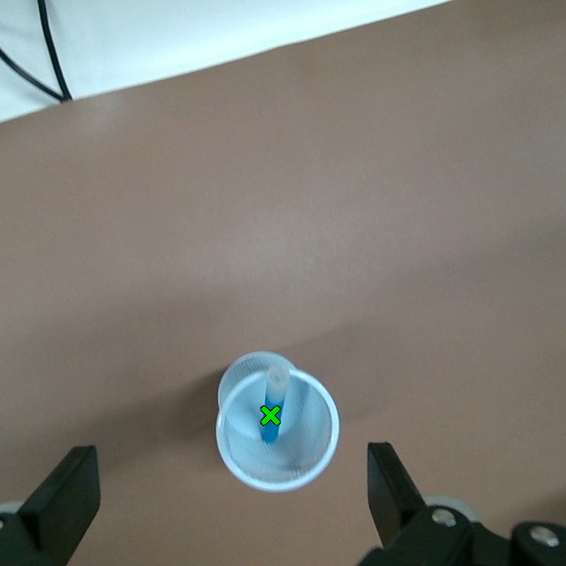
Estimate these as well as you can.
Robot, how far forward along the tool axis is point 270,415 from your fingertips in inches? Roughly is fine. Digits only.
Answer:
8
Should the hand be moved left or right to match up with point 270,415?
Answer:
right
